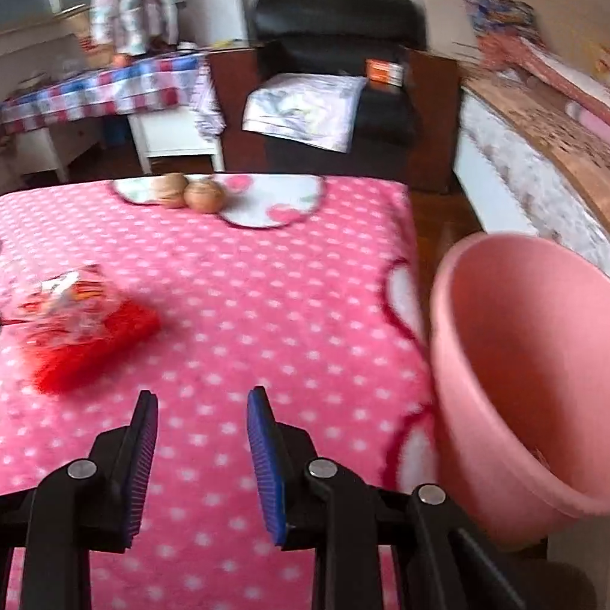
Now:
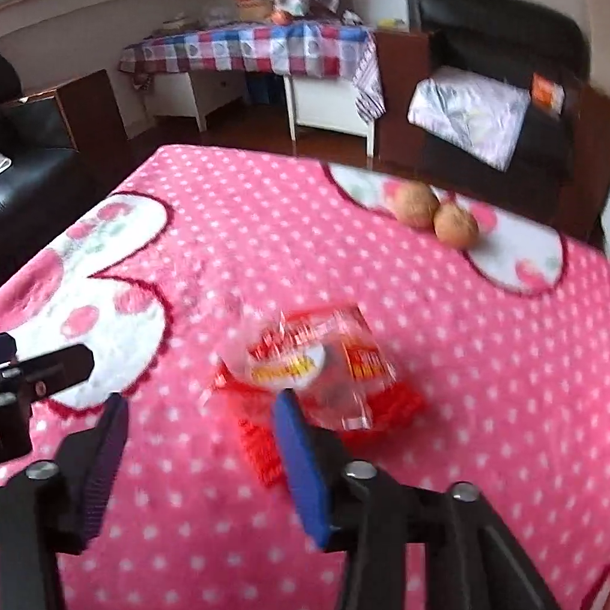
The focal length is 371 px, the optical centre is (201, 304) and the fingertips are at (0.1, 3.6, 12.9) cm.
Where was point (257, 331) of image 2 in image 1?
[27, 295]
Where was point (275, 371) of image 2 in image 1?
[39, 317]
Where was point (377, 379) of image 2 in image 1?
[102, 304]
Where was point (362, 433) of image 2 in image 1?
[102, 344]
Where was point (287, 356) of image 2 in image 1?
[42, 303]
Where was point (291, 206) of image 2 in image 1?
[83, 218]
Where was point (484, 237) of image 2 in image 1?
[236, 196]
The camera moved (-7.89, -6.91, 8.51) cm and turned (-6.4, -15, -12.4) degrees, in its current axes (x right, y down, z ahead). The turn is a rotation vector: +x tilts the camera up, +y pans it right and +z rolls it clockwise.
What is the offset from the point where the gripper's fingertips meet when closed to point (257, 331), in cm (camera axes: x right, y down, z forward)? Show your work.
Same point in image 1: (27, 295)
Lens distortion: too large to triangulate
Estimated depth ~ 18.6 cm
Right of the camera = (x - centre x) * depth / focal length = (257 - 201) * 18.6 / 371 = 2.8 cm
Down from the camera = (y - centre y) * depth / focal length = (331 - 304) * 18.6 / 371 = 1.4 cm
From the fingertips = (right, down, depth) - fingertips = (2.8, 1.4, 18.6) - (0.1, 3.6, 12.9) = (2.7, -2.2, 5.7) cm
Between the fingers? no
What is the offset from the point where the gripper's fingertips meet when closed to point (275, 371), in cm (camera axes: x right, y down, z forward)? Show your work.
Same point in image 1: (39, 317)
Lens distortion: too large to triangulate
Estimated depth ~ 16.3 cm
Right of the camera = (x - centre x) * depth / focal length = (275 - 201) * 16.3 / 371 = 3.3 cm
Down from the camera = (y - centre y) * depth / focal length = (371 - 304) * 16.3 / 371 = 2.9 cm
From the fingertips = (right, down, depth) - fingertips = (3.3, 2.9, 16.3) - (0.1, 3.6, 12.9) = (3.2, -0.7, 3.4) cm
Between the fingers? no
